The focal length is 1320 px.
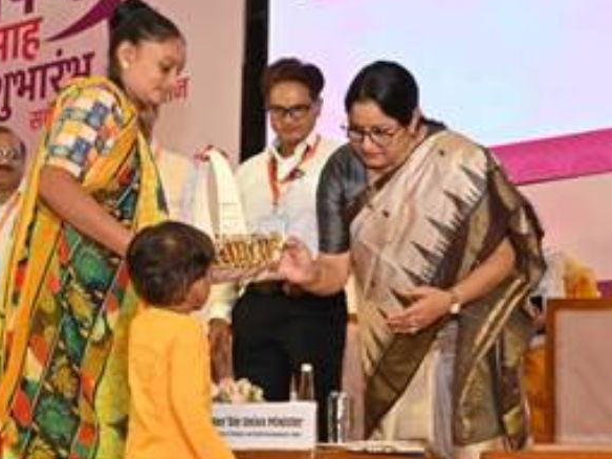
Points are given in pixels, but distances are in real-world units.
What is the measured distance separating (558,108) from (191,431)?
95.6 inches

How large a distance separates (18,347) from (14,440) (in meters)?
0.17

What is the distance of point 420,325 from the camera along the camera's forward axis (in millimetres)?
2561

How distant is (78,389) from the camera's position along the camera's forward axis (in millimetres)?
2421

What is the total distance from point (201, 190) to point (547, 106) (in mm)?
1431

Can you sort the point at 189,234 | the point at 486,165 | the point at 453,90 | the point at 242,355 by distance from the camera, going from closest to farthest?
the point at 189,234 → the point at 486,165 → the point at 242,355 → the point at 453,90

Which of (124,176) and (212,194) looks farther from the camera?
(212,194)

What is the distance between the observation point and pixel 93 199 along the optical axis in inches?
94.1

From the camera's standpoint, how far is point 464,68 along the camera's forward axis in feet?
14.7

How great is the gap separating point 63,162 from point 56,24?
4206 mm

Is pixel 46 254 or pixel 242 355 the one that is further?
pixel 242 355

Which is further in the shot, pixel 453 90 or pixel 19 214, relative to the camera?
pixel 453 90

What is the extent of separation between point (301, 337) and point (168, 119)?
8.93 ft

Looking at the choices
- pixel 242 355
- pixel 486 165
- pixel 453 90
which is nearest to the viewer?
pixel 486 165

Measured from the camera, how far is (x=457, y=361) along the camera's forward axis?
8.62 feet

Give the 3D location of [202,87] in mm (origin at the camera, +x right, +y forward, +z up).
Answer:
(-437, 5578, 601)

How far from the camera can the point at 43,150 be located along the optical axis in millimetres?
2398

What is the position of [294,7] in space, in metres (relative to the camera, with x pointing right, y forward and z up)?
(-0.04, 5.10, 0.86)

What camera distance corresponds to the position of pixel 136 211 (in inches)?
96.6

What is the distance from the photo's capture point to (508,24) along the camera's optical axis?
14.4 feet

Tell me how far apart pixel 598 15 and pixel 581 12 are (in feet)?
0.22

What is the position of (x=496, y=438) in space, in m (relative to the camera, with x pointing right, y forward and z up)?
(0.37, 2.60, -0.41)

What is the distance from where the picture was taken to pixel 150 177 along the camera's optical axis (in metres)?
2.48
